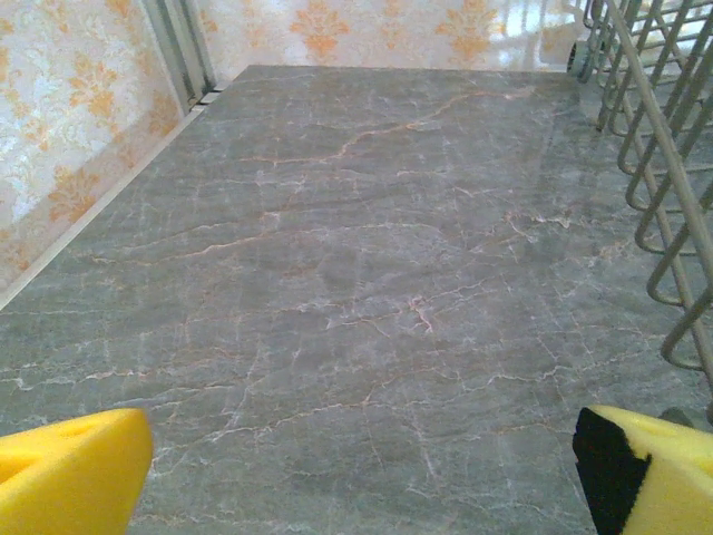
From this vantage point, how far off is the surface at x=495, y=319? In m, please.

0.210 m

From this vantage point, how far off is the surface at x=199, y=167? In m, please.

0.326 m

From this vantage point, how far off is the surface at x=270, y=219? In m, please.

0.276 m

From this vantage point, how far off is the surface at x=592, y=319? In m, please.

0.205 m

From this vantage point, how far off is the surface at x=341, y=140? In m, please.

0.337 m

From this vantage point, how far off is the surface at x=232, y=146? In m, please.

0.344 m

